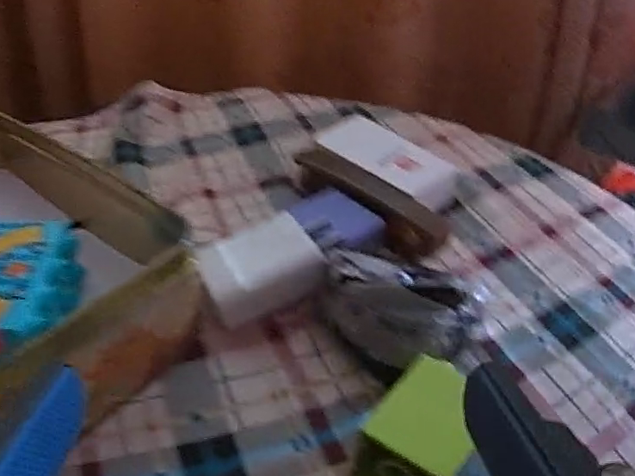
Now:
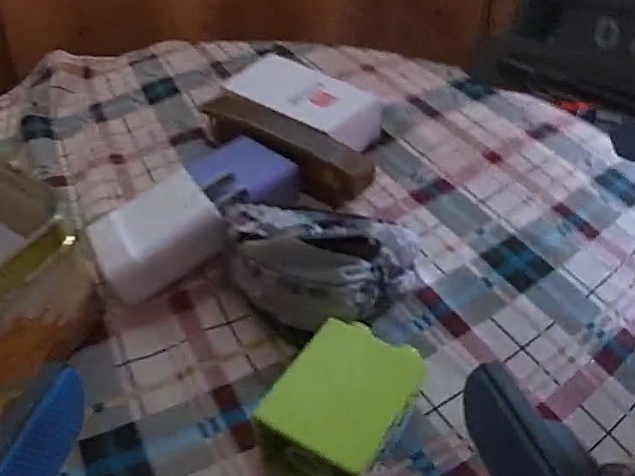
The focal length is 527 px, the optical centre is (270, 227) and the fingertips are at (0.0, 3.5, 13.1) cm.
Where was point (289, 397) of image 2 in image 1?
[392, 416]
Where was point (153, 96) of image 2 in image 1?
[242, 139]
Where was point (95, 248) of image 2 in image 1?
[202, 273]
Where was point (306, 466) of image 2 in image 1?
out of view
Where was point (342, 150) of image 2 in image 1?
[424, 212]
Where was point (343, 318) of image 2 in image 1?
[432, 355]
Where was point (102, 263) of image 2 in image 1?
[210, 288]
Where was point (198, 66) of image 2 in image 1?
[284, 116]
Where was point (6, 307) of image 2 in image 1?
[127, 317]
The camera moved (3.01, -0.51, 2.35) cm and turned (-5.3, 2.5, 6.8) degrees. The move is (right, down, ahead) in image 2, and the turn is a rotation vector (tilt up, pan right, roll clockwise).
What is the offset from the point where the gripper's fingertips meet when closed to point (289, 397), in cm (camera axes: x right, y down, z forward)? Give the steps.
In image 1: (392, 416)
Lens distortion: too large to triangulate
Depth ≈ 12.9 cm
Right of the camera = (x − centre x) × depth / focal length = (289 − 270) × 12.9 / 527 = 0.5 cm
Down from the camera = (y − centre y) × depth / focal length = (397 − 227) × 12.9 / 527 = 4.2 cm
From the fingertips = (right, down, depth) − fingertips = (0.5, 4.2, 12.9) − (0.0, 3.5, 13.1) = (0.5, 0.7, -0.2) cm
Would the fingertips close on that exact spot? yes
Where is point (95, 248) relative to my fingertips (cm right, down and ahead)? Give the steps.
In image 1: (202, 273)
Lens distortion: too large to triangulate
Depth ≈ 19.0 cm
Right of the camera ≈ -6.6 cm
Down from the camera ≈ 0.8 cm
From the fingertips = (right, down, depth) − fingertips = (-6.6, 0.8, 19.0) − (0.0, 3.5, 13.1) = (-6.6, -2.7, 5.9) cm
Would the fingertips close on that exact spot? no
